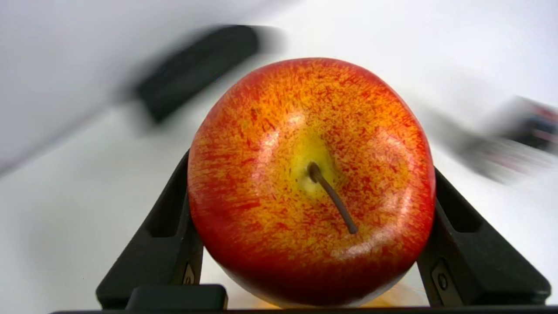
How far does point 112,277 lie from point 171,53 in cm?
31.4

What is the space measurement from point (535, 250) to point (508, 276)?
1.021 feet

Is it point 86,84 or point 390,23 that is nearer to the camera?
point 86,84

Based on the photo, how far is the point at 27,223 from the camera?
10.31 inches

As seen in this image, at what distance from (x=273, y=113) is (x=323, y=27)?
1.232 feet

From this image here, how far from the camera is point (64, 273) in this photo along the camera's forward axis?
0.25 meters

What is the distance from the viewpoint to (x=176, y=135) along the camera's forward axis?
0.31m

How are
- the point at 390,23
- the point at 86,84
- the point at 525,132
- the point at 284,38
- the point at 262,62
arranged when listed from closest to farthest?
the point at 525,132, the point at 86,84, the point at 262,62, the point at 284,38, the point at 390,23

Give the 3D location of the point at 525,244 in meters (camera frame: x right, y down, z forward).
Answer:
(0.250, 0.087, 0.288)

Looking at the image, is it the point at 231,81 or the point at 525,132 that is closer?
the point at 525,132

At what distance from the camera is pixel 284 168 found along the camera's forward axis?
7.1 centimetres

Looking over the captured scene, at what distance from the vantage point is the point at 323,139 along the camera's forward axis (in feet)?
0.24

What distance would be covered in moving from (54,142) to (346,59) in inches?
14.08

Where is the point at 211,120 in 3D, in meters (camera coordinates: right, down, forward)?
(-0.020, -0.011, 0.078)

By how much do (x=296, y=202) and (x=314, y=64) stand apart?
0.04m

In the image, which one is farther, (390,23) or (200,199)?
(390,23)

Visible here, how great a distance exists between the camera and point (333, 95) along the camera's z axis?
3.01 inches

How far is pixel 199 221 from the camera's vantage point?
0.07 m

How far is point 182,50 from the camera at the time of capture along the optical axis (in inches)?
12.64

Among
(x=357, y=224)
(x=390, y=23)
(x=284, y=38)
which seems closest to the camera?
(x=357, y=224)

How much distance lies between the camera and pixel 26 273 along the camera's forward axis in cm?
24.5

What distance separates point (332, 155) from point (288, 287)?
3.4 centimetres

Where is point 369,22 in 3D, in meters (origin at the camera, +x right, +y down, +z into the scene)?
(0.127, -0.204, 0.411)
